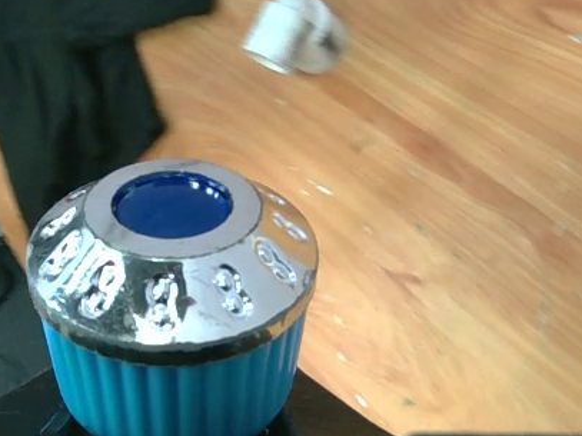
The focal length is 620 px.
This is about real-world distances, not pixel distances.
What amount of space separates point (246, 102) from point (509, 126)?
0.17 m

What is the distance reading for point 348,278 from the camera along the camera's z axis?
1.192ft

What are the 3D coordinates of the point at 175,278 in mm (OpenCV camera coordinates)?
(-14, 7, 71)

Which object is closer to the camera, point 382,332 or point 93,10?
point 382,332

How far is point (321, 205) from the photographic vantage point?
1.252 feet

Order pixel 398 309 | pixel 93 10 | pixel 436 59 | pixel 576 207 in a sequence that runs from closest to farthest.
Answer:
pixel 576 207 < pixel 398 309 < pixel 436 59 < pixel 93 10

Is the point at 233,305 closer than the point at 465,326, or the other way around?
the point at 233,305

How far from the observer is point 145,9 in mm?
463

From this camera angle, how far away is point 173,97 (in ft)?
1.50

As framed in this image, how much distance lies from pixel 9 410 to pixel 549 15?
0.34 metres

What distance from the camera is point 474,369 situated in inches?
12.68

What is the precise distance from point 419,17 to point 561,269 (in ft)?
0.54

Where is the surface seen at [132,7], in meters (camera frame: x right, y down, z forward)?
(-0.123, -0.162, 0.469)

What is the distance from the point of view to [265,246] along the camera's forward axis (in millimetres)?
78

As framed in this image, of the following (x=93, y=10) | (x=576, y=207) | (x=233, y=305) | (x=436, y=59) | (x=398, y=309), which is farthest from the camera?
(x=93, y=10)

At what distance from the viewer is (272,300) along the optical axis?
2.90 inches

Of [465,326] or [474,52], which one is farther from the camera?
[474,52]

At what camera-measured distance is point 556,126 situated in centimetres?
33.2

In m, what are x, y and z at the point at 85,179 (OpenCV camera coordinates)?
(-0.161, -0.030, 0.464)

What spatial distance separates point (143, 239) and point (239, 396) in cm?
2.3

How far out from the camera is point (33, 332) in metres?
0.47

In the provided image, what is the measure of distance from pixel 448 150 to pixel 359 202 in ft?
0.18

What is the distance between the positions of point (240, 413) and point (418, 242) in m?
0.28
